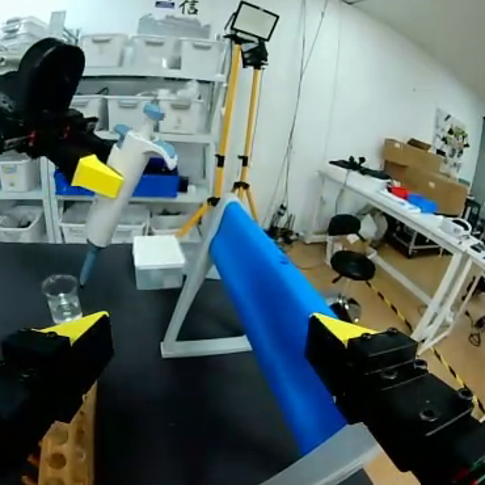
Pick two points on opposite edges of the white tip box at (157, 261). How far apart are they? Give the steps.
Actual size ≈ 10.6 cm
Opposite edges: (134, 263), (185, 260)
Size in the image = √((185 - 134)² + (263 - 260)²) = 51 px
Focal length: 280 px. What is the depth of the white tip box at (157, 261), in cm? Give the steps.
Depth = focal length × actual size / size in the image = 280 × 10.6 / 51 = 58.2 cm
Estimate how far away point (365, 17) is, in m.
2.104
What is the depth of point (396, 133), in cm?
273.1
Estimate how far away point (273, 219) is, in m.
2.717
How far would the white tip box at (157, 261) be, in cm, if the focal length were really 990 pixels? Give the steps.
Depth = focal length × actual size / size in the image = 990 × 10.6 / 51 = 205.8 cm
